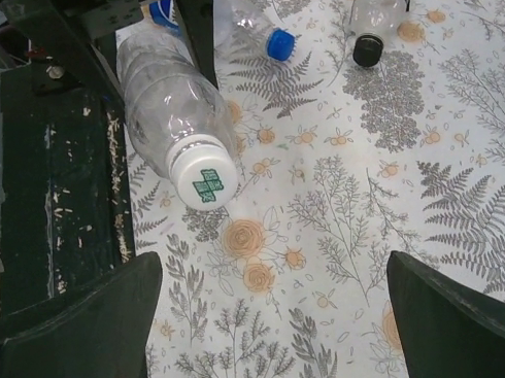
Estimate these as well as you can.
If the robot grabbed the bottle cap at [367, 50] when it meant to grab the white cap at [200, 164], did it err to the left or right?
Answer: Right
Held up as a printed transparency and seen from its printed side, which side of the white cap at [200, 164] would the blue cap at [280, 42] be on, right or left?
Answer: Right
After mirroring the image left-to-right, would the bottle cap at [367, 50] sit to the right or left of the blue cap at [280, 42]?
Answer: Left
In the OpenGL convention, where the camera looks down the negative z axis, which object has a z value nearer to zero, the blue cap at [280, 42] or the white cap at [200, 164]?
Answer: The white cap
